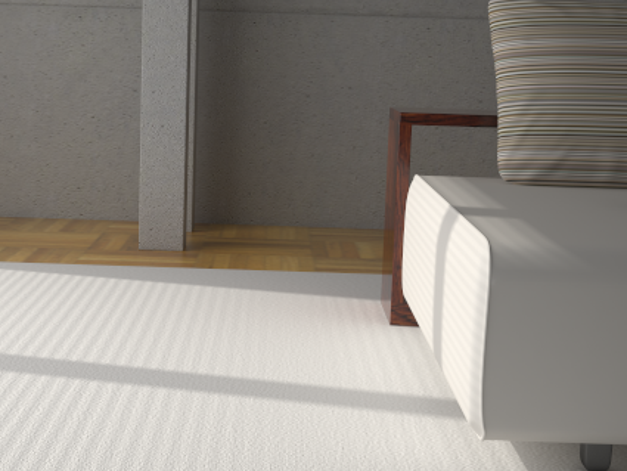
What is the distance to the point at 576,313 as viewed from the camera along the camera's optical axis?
279 centimetres

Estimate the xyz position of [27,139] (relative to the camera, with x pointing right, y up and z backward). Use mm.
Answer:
(-1476, 494, -6673)

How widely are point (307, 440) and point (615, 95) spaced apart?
1.64 metres

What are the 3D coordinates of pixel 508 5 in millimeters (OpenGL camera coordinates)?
(633, 750, -4287)

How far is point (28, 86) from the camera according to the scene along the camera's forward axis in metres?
6.63

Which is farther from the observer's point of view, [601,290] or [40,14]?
[40,14]

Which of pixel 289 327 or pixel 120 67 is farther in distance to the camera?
pixel 120 67

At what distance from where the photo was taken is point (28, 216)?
673 centimetres

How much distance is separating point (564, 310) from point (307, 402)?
877mm

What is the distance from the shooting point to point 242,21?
6.62 meters

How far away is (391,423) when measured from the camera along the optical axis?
3254mm

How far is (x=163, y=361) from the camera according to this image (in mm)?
3789

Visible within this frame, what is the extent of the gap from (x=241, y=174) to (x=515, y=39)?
274 centimetres

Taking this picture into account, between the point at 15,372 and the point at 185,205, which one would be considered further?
the point at 185,205

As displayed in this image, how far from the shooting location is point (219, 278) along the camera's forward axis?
17.0ft

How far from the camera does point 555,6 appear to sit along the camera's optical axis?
167 inches

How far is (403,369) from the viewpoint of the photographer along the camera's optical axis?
12.5 ft

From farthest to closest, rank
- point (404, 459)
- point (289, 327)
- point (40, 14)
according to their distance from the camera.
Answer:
point (40, 14) > point (289, 327) > point (404, 459)

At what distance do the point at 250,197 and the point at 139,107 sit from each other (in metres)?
0.73

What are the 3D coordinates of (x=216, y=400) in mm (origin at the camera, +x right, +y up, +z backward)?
(-254, -431, -3387)

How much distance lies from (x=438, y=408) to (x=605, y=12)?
5.06ft

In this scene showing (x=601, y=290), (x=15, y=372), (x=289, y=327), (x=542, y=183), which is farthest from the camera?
(x=289, y=327)

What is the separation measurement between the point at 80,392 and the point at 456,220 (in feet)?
3.55
